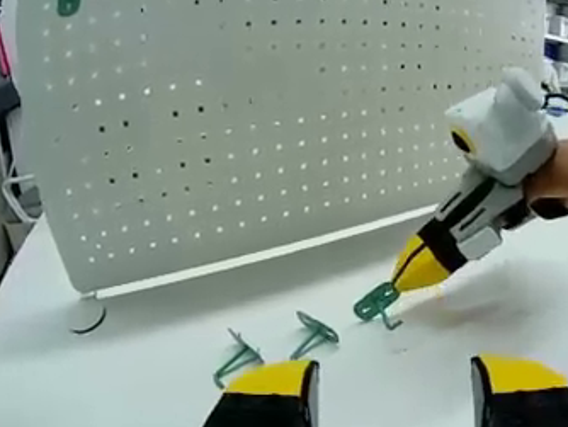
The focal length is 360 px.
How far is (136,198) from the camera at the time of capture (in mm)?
351

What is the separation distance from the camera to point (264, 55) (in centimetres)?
33.2

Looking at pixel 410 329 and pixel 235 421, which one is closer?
pixel 235 421

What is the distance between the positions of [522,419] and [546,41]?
14.649ft

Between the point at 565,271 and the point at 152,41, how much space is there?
0.49 meters

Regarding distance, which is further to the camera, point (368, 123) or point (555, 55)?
point (555, 55)

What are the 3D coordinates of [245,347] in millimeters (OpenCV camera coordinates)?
(-37, 111, 289)

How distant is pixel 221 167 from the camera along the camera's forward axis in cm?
36.6

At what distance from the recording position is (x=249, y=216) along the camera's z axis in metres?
0.40

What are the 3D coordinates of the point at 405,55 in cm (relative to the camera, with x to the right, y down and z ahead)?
(13.4, -18.5, 37.2)

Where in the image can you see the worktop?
(89, 405)

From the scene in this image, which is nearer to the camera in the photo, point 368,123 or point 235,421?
point 235,421

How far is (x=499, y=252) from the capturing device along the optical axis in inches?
14.26

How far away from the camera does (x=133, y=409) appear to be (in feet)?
0.79

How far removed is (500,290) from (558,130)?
0.90 m

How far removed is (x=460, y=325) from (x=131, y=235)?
33.5 cm

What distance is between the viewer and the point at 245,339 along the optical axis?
30.7 centimetres

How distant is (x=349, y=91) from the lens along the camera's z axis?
1.223 feet
